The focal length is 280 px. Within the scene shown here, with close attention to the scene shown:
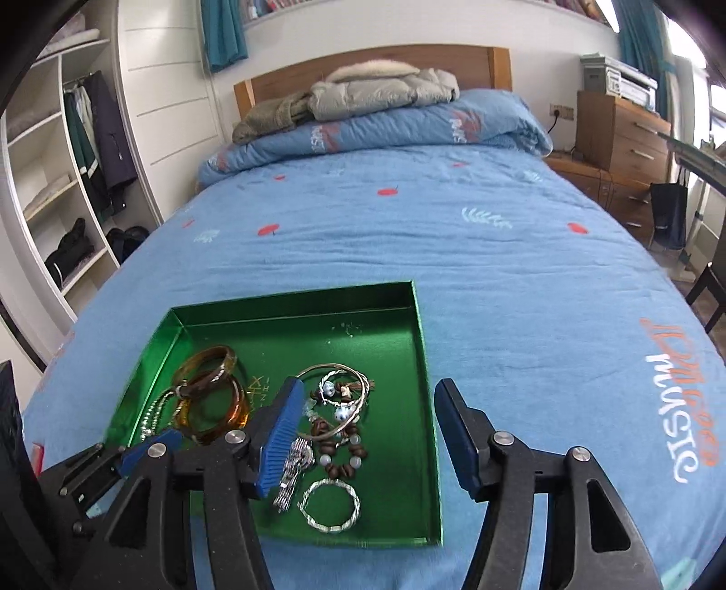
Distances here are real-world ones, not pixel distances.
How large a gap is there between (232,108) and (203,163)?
2.230 feet

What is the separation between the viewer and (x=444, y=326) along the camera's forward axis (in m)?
0.260

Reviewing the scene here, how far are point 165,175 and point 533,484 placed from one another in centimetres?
167.9

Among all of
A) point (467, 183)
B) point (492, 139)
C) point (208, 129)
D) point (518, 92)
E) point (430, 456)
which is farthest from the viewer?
point (208, 129)

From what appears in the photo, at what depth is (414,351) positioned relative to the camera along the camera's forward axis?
0.239 metres

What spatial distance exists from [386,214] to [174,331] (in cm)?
37.7

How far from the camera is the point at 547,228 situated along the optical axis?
1.270ft

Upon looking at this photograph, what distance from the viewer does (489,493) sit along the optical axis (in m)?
0.061

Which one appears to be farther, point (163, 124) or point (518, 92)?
point (518, 92)

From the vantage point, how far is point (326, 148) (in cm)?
95.7

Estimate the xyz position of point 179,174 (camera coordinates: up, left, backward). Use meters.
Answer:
(0.752, 1.055, -1.150)

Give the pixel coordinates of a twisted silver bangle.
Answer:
[330, 506]

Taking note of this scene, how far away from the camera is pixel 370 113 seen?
2.918 ft

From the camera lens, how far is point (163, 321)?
27.4 cm

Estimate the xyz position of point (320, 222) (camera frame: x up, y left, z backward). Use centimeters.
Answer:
(15.3, 8.8, -47.2)

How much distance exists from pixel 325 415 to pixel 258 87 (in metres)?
1.792

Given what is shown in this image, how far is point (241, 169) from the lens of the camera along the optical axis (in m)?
1.036
